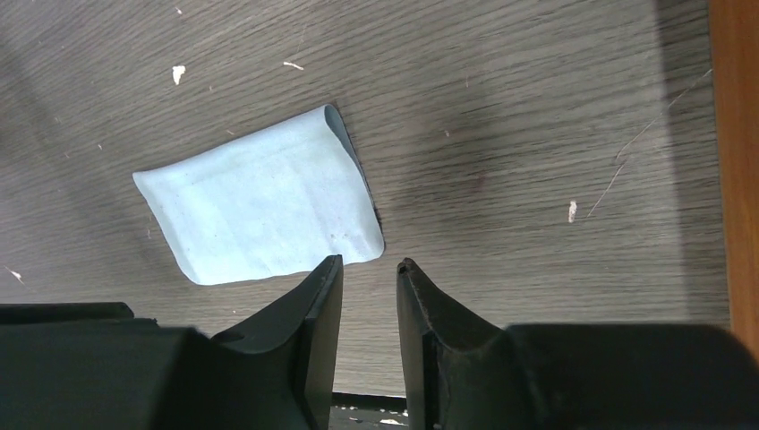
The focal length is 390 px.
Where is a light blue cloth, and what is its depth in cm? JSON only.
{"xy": [261, 206], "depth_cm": 19.3}
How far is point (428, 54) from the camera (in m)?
0.140
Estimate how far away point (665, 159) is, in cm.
12.4
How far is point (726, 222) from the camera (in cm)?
12.4
